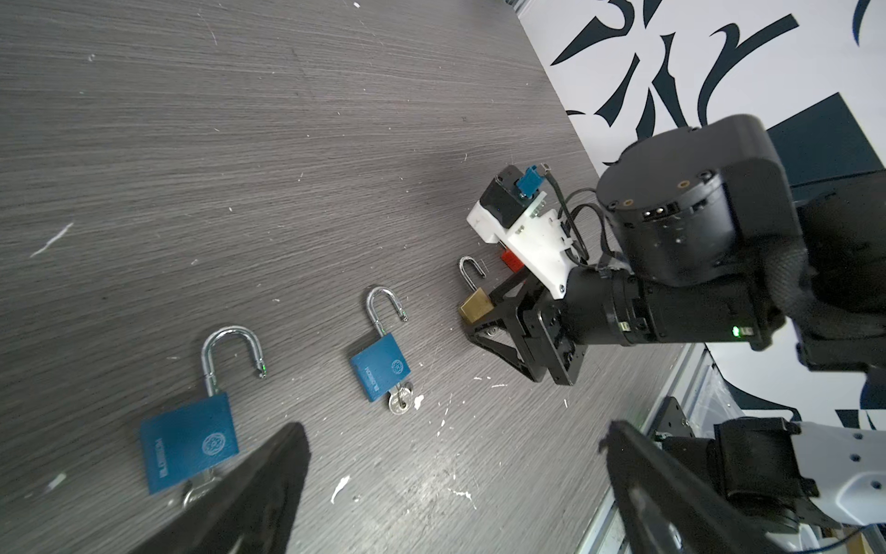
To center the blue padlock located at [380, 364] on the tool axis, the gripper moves 5.4 cm to the left and 8.1 cm down.
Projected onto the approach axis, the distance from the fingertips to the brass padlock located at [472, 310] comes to 19.8 cm.
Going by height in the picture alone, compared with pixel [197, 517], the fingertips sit higher.
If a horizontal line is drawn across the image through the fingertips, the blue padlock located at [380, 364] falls above it.
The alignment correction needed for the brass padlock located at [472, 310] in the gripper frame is 2.2 cm to the right and 9.0 cm down.
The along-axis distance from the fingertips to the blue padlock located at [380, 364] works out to 11.8 cm.
